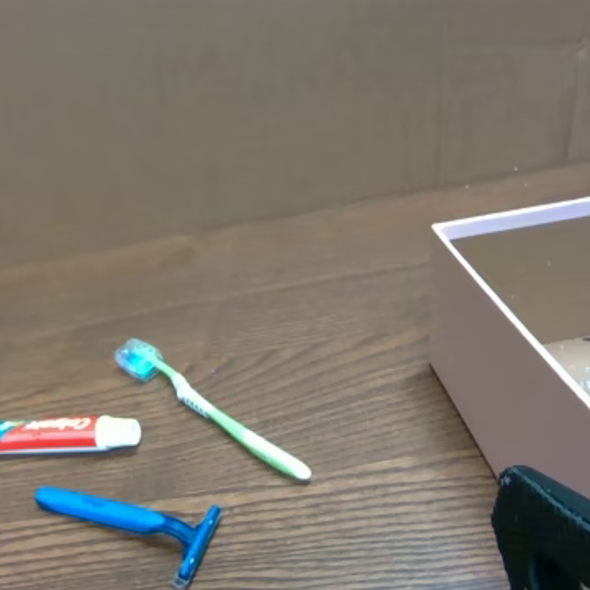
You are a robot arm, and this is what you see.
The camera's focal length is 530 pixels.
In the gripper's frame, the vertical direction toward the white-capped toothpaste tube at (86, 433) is down.
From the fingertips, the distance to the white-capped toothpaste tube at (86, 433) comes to 26.5 cm.
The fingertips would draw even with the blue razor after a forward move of 13.0 cm.
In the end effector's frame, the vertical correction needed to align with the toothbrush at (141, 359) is 14.9 cm down.
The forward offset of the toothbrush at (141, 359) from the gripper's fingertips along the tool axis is 27.1 cm.
